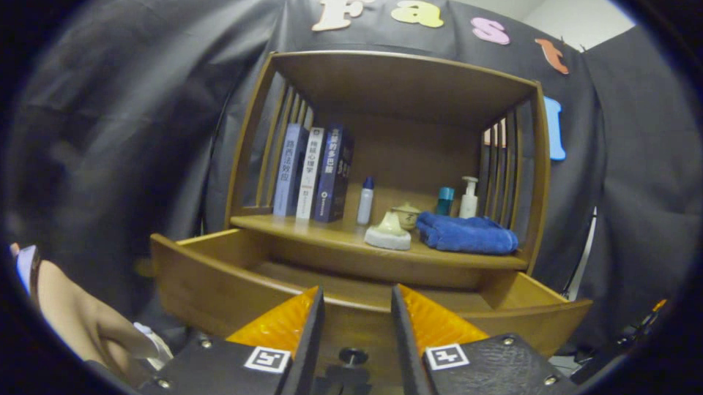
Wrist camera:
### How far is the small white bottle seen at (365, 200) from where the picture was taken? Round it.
62 cm.

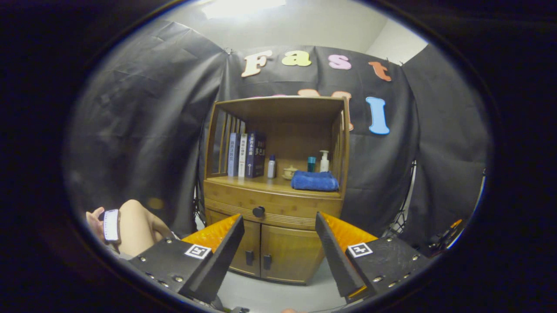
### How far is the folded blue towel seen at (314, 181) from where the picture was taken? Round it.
50 cm.

